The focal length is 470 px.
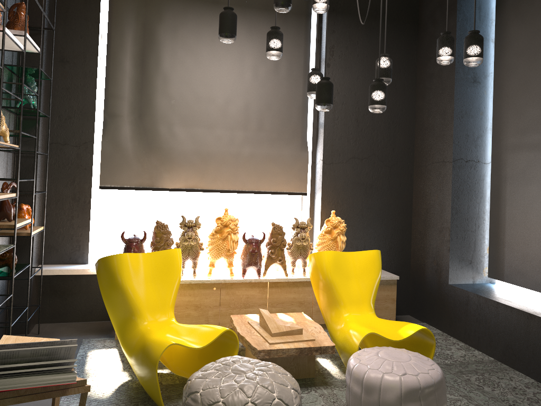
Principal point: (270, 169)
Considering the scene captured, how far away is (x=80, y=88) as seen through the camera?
4585mm

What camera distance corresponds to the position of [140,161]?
4.73 metres

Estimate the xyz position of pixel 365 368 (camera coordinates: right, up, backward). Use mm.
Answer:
(568, -1191, -2797)

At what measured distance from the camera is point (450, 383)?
11.3 feet

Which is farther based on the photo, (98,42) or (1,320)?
(98,42)

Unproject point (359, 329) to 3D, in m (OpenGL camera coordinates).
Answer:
(0.63, -1.14, -3.33)

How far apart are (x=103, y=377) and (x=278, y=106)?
3.09 m

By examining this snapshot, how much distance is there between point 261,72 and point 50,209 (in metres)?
2.55

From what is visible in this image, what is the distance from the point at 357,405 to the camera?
2.76 meters

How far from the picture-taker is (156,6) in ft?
15.6

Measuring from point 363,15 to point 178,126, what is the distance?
2.37 meters

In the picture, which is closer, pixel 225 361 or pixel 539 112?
pixel 225 361

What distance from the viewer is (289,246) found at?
454 cm

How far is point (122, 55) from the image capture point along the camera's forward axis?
4693 mm

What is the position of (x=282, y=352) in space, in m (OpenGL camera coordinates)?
(0.08, -1.26, -3.20)

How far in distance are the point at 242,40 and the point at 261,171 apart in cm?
141

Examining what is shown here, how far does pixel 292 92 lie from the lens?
5.16m

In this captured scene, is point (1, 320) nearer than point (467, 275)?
Yes

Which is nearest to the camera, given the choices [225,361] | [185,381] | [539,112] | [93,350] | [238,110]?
[225,361]

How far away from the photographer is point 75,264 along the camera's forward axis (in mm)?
4548

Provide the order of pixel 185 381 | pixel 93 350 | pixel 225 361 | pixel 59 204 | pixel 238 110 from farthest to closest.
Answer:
pixel 238 110 > pixel 59 204 > pixel 93 350 > pixel 185 381 > pixel 225 361

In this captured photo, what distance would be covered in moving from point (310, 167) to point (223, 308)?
181 cm

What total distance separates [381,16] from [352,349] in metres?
2.33
